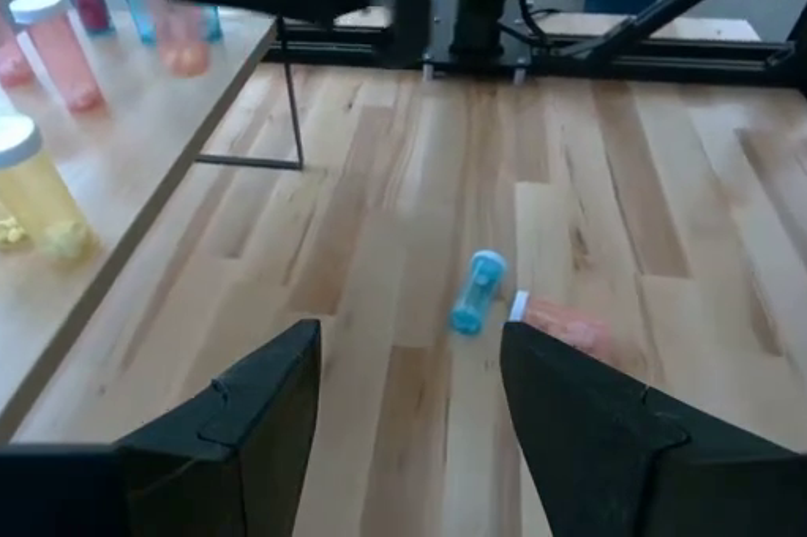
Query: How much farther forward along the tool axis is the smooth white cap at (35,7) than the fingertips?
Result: 20.4 centimeters
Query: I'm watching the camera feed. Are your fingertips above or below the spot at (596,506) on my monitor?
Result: above
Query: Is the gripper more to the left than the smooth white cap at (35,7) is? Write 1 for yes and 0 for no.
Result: 0
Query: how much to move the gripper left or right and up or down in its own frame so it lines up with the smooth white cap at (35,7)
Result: 19.3 centimeters to the left / 8.9 centimeters up
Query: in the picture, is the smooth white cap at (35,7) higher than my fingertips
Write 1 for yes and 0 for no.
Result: 1
